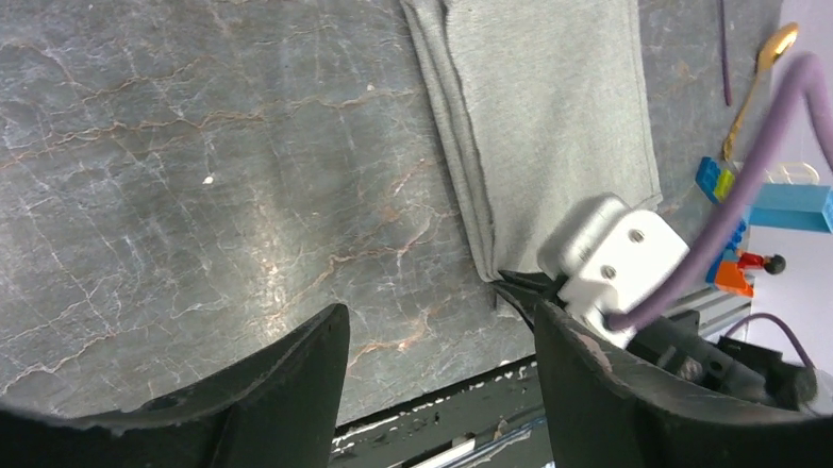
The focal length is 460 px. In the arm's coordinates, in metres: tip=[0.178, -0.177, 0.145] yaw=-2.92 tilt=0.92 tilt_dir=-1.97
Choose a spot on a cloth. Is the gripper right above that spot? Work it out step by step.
Cloth: at (530, 63)
Going straight down, the gripper lands at: (290, 255)
Offset right in the picture ≈ 0.191 m
Offset up in the picture ≈ 0.127 m
Picture right, in the arm's axes = (cos(yaw), sin(yaw)) = (cos(-2.92), sin(-2.92)) = (-0.976, -0.220)
Picture up, in the arm's axes = (-sin(yaw), cos(yaw)) = (0.220, -0.976)
Move = offset right · picture right + offset up · picture up = 0.191 · (-0.976, -0.220) + 0.127 · (0.220, -0.976) = (-0.158, -0.166) m
Target = tip + move = (0.178, -0.177) + (-0.158, -0.166) = (0.020, -0.343) m
Length of the move = √((-0.158)² + (-0.166)²) = 0.229 m
Lined up (within 0.02 m)? 0.229 ≥ 0.02, so no
